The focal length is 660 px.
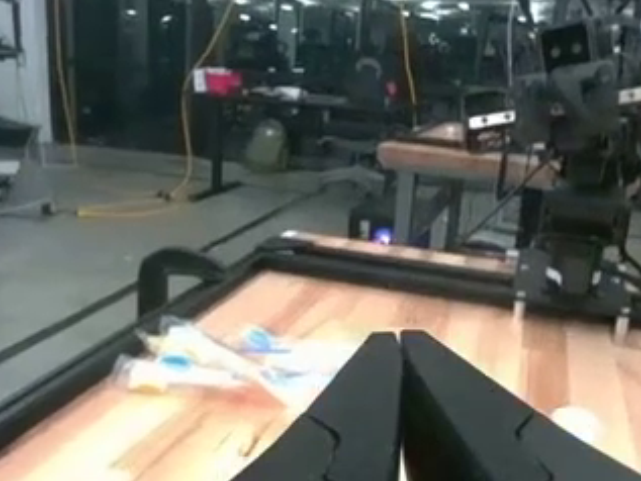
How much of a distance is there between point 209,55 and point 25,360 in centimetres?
334.2

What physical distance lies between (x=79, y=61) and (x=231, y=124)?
1345 mm

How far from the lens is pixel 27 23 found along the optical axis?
16.639 feet

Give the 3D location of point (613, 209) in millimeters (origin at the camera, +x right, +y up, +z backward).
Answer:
(301, 32, -661)

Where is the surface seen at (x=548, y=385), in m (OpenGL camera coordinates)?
(0.198, -0.125, -0.558)

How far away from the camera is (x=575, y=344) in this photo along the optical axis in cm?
64.3

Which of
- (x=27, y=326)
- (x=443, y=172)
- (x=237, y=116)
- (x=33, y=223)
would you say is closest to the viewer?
(x=443, y=172)

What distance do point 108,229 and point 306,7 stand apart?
2269 mm

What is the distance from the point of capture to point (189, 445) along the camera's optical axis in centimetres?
44.4

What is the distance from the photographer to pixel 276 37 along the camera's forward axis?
16.508 ft

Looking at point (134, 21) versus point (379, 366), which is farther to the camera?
point (134, 21)

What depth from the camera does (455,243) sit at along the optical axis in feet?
10.296

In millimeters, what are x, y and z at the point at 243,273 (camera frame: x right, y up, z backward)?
(-88, -39, -762)

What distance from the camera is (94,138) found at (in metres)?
5.534

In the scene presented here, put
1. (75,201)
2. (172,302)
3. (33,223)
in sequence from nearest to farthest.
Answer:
(172,302)
(33,223)
(75,201)

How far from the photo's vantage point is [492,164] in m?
1.934

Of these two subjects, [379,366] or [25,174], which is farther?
[25,174]

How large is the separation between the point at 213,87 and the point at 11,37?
1.447m

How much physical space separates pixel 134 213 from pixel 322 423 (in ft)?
14.553

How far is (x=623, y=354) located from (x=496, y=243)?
8.720 feet

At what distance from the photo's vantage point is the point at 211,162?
515.1 centimetres

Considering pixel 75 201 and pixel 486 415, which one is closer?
pixel 486 415

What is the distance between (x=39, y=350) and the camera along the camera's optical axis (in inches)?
95.52
